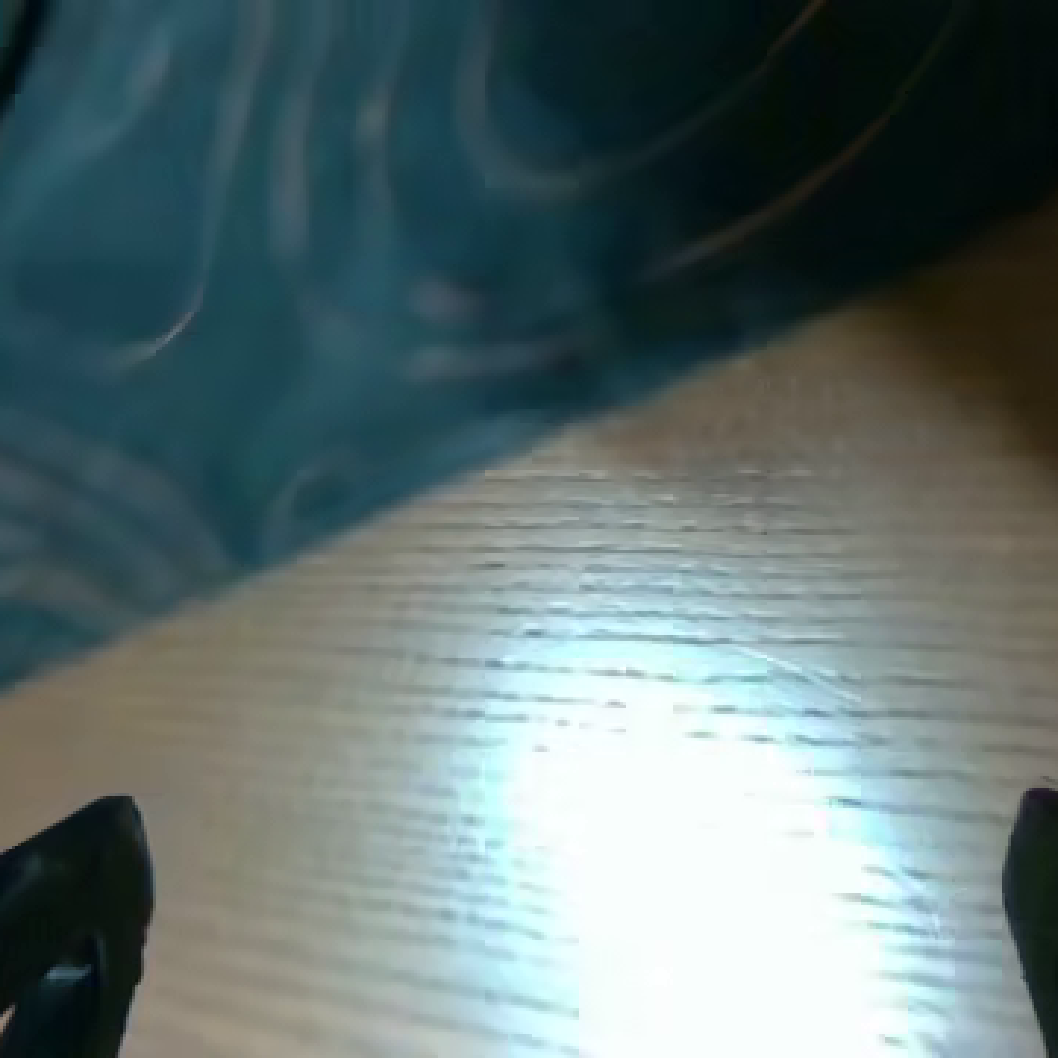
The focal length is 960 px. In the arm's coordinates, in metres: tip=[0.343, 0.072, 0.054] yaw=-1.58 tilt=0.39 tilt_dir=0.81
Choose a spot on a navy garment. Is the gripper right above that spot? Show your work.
Navy garment: pixel (204, 263)
Going straight down, the gripper lands at: (685, 676)
Gap right in the image: about -0.088 m
Gap up in the image: about 0.067 m
Image right, in the arm's axes = (cos(yaw), sin(yaw)) = (cos(-1.58), sin(-1.58)) = (-0.009, -1.000)
Image up, in the arm's axes = (-sin(yaw), cos(yaw)) = (1.000, -0.009)
Move = gap right * image right + gap up * image up = -0.088 * (-0.009, -1.000) + 0.067 * (1.000, -0.009) = (0.068, 0.087) m
Target = tip + move = (0.343, 0.072) + (0.068, 0.087) = (0.411, 0.159) m
Length of the move = sqrt(0.068^2 + 0.087^2) = 0.110 m
Lined up (within 0.02 m)? 0.110 >= 0.02, so no
